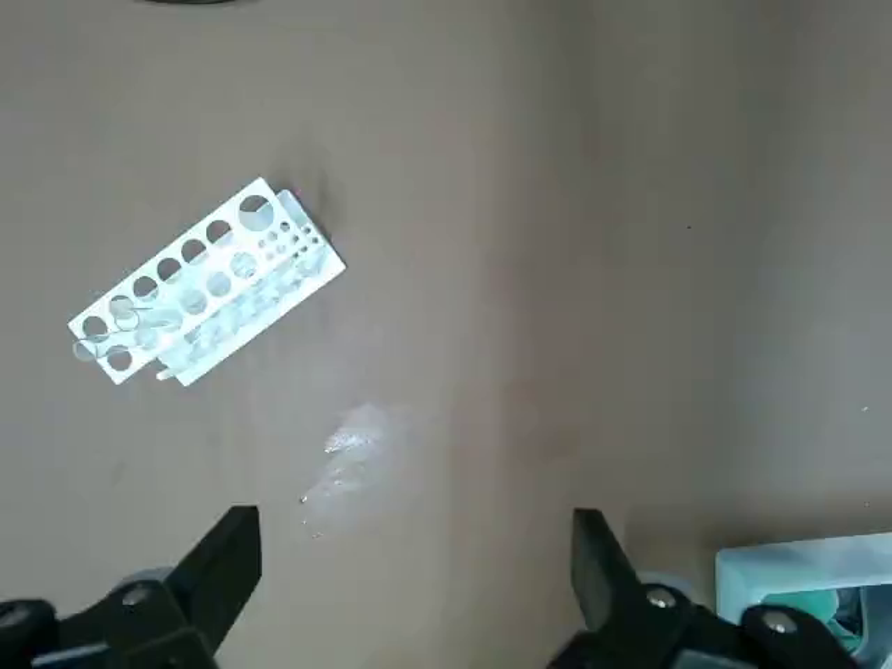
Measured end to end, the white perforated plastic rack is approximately 23.6 cm.
